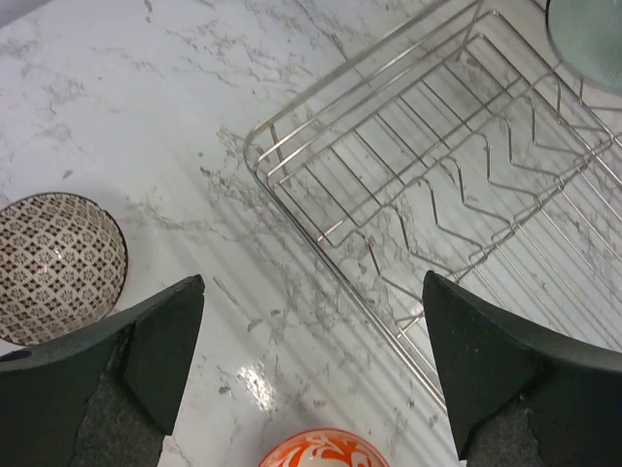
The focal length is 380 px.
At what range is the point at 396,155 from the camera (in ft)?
1.27

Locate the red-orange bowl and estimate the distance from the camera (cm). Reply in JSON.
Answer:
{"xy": [321, 450], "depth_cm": 31.4}

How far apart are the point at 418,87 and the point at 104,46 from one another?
1.079 feet

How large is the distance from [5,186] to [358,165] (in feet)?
1.10

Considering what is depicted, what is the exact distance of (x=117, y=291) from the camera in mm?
298

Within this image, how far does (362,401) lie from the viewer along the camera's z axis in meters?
0.34

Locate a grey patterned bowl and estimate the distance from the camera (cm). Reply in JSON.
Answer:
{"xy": [58, 264], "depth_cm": 33.2}

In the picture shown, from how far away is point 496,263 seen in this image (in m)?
0.38

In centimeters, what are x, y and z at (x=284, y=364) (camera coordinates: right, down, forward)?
(-2.9, 11.7, 34.3)

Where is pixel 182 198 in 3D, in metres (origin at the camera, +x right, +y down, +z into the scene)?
(-0.129, -0.034, 0.364)

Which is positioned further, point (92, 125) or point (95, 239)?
point (92, 125)

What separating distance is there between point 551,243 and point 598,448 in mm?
376

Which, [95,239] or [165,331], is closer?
[165,331]

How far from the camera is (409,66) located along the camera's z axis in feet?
1.33

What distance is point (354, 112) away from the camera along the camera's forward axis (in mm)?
393

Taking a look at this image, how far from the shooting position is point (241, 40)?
40.0 centimetres

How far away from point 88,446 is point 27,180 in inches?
14.65

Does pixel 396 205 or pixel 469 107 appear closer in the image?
pixel 396 205

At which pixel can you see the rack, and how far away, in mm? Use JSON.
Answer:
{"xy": [437, 175], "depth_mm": 387}

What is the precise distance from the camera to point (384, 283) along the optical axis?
36.3cm
